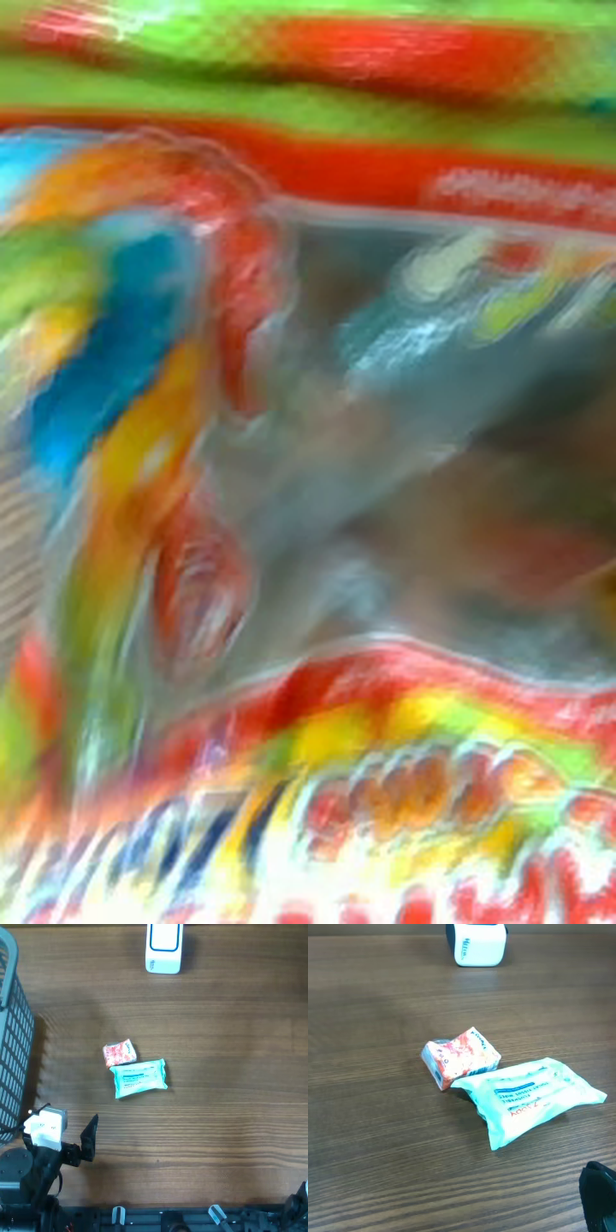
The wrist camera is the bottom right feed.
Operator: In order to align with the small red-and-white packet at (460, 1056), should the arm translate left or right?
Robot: Right.
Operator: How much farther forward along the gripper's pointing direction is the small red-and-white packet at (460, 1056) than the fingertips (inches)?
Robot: 7.7 in.
